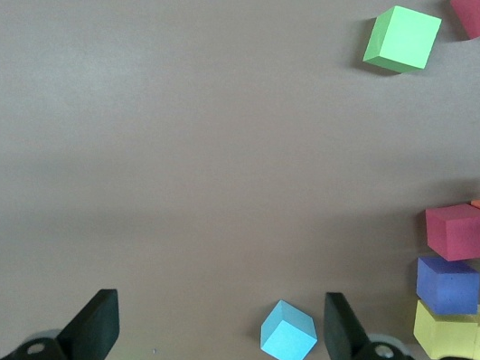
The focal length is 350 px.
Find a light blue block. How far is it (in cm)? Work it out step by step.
Pixel: (288, 331)
Edge pixels: (265, 321), (311, 348)
Span in pixels = √((311 − 265)² + (348 − 321)²) = 53 px
Actual span ≈ 8.0 cm
Depth = focal length × actual span / span in pixels = 350 × 8.0 / 53 = 52.8 cm
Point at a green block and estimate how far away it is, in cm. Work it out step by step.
Pixel: (405, 33)
Edge pixels: (372, 30), (431, 49)
Span in pixels = √((431 − 372)² + (49 − 30)²) = 62 px
Actual span ≈ 7.8 cm
Depth = focal length × actual span / span in pixels = 350 × 7.8 / 62 = 44.0 cm
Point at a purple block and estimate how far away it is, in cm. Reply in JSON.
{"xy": [447, 286], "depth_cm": 48.3}
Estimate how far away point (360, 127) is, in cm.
50.6
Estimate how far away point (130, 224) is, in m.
0.55
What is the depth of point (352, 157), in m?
0.52
